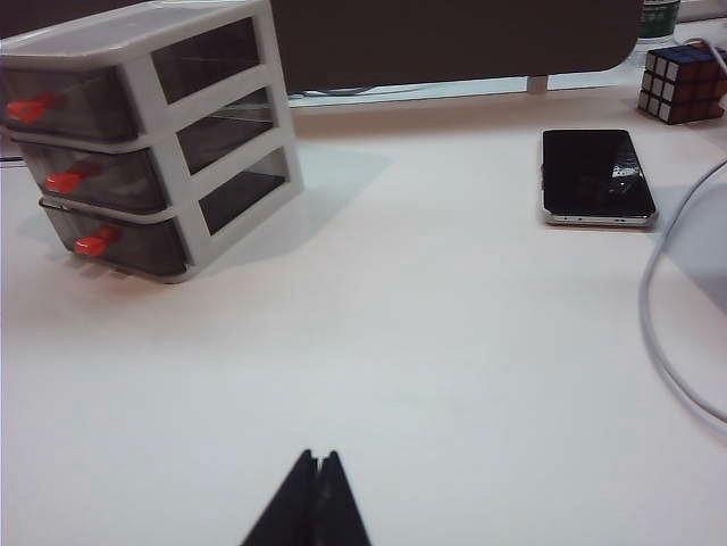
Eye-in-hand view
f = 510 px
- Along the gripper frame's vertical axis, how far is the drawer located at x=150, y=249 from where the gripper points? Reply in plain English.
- For the arm to point straight at the drawer located at x=150, y=249, its up/down shift in the end effector's frame is 93 mm down.
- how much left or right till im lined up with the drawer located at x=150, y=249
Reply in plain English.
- Relative to the jaws, the side-to-side position of the drawer located at x=150, y=249 is 148 mm left.
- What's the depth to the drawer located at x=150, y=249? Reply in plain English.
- By my estimate, the drawer located at x=150, y=249 is 358 mm from the camera.
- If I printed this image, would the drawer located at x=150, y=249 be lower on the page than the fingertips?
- No.
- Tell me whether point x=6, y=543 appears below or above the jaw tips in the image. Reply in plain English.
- In the image, point x=6, y=543 is below the jaw tips.
